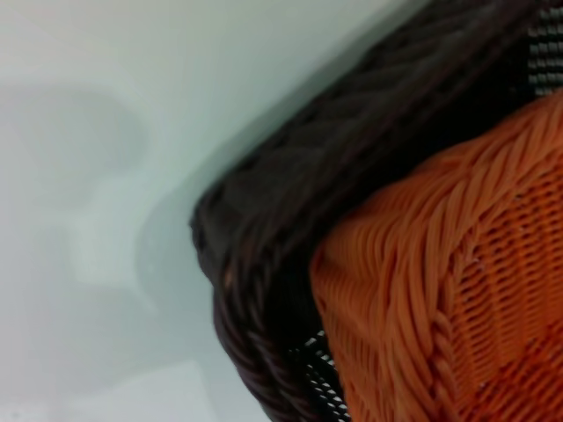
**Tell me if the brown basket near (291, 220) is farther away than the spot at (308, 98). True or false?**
false

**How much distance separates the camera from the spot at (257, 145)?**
approximately 271 mm

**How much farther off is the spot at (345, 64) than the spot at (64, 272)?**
approximately 42 mm

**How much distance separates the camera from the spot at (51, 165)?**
approximately 216 mm

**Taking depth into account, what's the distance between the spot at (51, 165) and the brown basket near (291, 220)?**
approximately 107 mm

